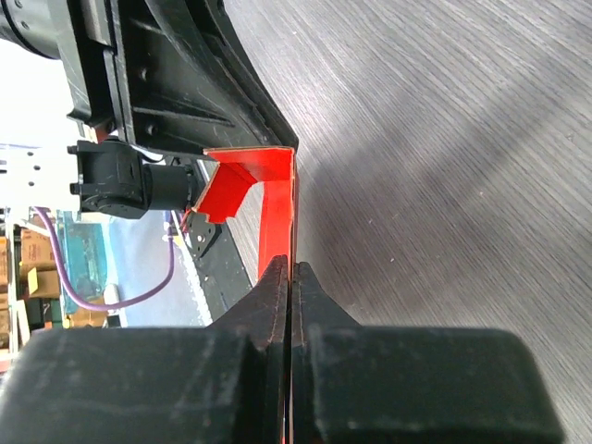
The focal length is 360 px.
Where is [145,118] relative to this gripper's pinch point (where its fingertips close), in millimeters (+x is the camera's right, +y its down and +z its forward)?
(-74, -70, 33)

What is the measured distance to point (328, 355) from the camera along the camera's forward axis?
0.034 meters

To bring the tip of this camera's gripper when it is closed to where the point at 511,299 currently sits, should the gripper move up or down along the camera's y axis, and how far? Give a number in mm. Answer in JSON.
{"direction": "down", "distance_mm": 26}

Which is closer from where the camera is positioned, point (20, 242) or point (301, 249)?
point (301, 249)

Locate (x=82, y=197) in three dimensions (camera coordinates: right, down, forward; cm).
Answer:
(-23.7, -2.7, 39.6)

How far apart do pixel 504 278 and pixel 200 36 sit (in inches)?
8.06

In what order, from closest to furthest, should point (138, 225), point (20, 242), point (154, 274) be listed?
1. point (154, 274)
2. point (138, 225)
3. point (20, 242)

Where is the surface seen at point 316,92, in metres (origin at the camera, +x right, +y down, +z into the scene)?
(0.017, -0.116, 0.325)

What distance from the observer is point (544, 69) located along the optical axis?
0.192 m

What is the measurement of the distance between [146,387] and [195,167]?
0.496 meters

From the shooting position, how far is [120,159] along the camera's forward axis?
422 mm

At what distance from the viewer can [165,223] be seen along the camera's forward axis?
0.581 meters

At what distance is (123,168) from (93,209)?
0.188 ft

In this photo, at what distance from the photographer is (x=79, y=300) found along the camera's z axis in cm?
41.0

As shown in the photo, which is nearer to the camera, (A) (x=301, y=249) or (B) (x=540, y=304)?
(B) (x=540, y=304)

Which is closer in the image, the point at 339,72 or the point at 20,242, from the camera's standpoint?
the point at 339,72

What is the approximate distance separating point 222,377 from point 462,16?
0.263 meters

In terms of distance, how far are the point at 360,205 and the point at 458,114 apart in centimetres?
9.7

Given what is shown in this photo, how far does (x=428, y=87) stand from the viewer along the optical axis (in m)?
0.243

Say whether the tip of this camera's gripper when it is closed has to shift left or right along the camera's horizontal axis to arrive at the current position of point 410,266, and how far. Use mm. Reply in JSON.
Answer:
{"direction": "right", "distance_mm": 82}

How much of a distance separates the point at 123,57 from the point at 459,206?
0.200m

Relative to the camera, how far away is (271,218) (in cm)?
21.4

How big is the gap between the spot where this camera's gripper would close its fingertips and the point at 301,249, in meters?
0.194

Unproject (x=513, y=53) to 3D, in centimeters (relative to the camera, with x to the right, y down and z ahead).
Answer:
(12.2, -9.5, 20.3)

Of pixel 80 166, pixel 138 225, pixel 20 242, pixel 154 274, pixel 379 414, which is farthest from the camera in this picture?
pixel 20 242

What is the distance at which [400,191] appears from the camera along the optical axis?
26.0 cm

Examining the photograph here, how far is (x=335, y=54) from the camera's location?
12.11 inches
